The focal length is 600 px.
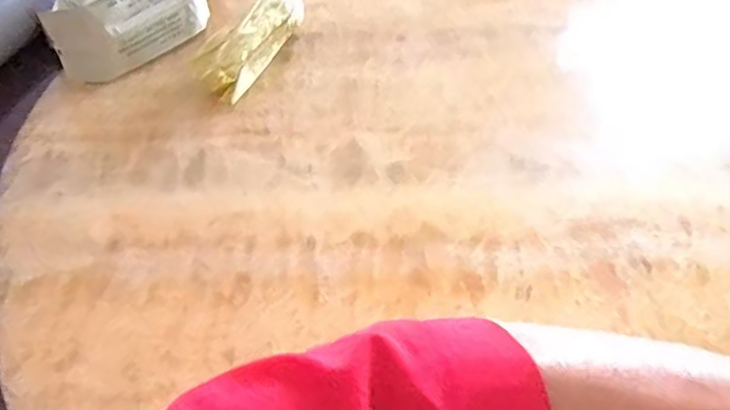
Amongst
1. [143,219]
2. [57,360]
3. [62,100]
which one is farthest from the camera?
[62,100]

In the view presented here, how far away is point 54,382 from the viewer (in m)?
0.339

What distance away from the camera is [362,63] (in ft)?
2.000

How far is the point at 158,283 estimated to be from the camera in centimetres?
39.2

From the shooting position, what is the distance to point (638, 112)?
54.4 centimetres

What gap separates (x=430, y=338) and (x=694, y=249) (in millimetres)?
285

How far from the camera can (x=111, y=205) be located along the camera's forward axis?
452mm

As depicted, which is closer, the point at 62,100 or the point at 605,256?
the point at 605,256

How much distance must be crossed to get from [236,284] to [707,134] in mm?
411

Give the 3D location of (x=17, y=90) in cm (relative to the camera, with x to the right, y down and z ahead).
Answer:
(-35.8, -11.7, 58.5)

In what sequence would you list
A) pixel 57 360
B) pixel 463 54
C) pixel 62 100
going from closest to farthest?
1. pixel 57 360
2. pixel 62 100
3. pixel 463 54

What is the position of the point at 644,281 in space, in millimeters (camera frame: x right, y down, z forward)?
(177, 48, 399)

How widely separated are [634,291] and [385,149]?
0.213 m

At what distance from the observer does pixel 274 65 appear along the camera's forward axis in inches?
23.92

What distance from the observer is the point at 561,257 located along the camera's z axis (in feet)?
1.360

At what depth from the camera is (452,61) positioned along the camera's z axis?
2.001ft

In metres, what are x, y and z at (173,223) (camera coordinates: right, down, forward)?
(-0.142, 0.013, 0.432)

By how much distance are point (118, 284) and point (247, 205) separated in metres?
0.108

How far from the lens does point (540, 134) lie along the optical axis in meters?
0.524

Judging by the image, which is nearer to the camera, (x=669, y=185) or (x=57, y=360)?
(x=57, y=360)

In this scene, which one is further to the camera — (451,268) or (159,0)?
(159,0)

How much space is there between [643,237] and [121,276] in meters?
0.359

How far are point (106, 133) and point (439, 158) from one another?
0.965ft
